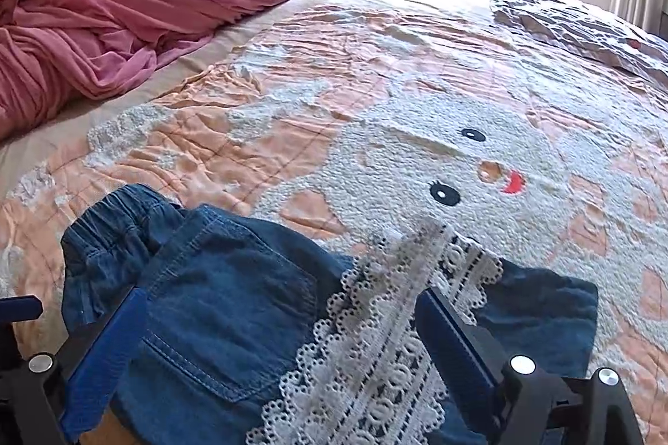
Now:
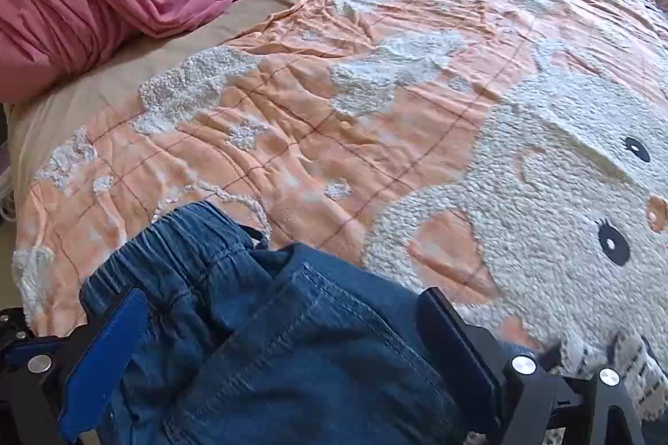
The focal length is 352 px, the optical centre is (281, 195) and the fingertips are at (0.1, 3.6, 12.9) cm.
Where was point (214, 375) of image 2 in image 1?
[151, 271]
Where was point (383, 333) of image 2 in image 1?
[257, 243]
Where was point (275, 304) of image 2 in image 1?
[187, 224]
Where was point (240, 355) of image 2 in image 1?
[167, 255]
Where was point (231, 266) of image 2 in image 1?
[161, 210]
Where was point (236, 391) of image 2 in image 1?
[166, 278]
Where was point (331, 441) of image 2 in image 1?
[232, 314]
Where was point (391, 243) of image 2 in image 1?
[267, 211]
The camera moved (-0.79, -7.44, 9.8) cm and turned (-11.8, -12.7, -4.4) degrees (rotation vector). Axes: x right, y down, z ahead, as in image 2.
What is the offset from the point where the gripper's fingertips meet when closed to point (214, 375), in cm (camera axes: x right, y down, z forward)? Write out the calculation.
Same point in image 1: (151, 271)
Lens distortion: too large to triangulate
Depth by eye ≈ 12.8 cm
Right of the camera ≈ -2.7 cm
Down from the camera ≈ 7.3 cm
From the fingertips = (right, down, depth) - fingertips = (-2.7, 7.3, 12.8) - (0.1, 3.6, 12.9) = (-2.8, 3.7, -0.1) cm
Is that point where the fingertips would close? no
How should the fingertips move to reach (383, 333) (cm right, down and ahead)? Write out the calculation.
Same point in image 1: (257, 243)
Lens distortion: large, but it has little effect on this depth
Corrected for the turn = (257, 243) rotated by (11.8, 12.7, 4.4) degrees = (335, 171)
Shift in y = 171 - 333 = -162 px
Pixels from centre = 171 - 195 = -24 px
Depth = (focal length × move down - pixels from centre × move ahead) / shift = (352 × (-7.44) - (-24) × 9.8) / (-162) = (-2618.88 - (-235.2)) / (-162) = -2383.68 / (-162) = 14.7 cm
Right of the camera ≈ 4.7 cm
Down from the camera ≈ 6.3 cm
From the fingertips = (right, down, depth) - fingertips = (4.7, 6.3, 14.7) - (0.1, 3.6, 12.9) = (4.6, 2.7, 1.8) cm
Is that point where the fingertips would close? no
